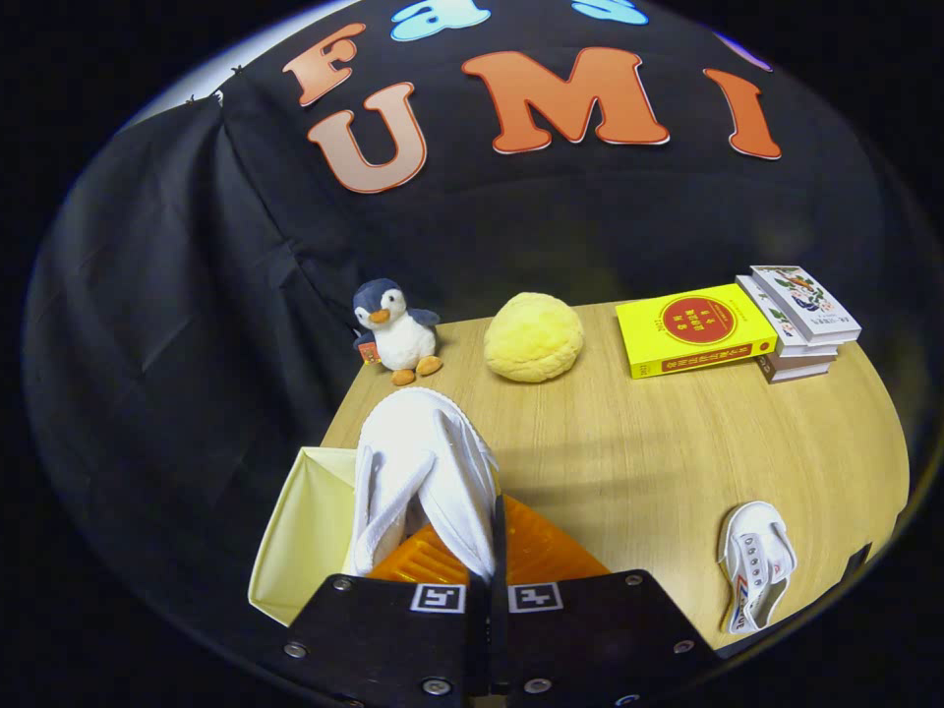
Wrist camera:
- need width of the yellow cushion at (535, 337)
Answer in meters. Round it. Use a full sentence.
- The estimated width of the yellow cushion at (535, 337) is 0.15 m.
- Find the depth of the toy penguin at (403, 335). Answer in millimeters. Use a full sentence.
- The distance between the lens and the toy penguin at (403, 335) is 591 mm.
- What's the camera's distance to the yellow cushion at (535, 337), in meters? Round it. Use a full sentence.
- The camera is separated from the yellow cushion at (535, 337) by 0.48 m.
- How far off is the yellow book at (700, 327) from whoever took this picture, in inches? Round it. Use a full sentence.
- Along the camera's viewing axis, the yellow book at (700, 327) is 17 in out.
